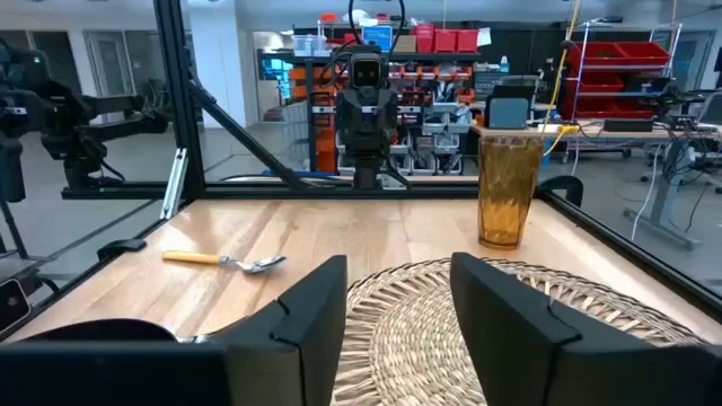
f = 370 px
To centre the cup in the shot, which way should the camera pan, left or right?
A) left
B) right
B) right
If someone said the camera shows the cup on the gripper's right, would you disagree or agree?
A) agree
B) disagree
A) agree
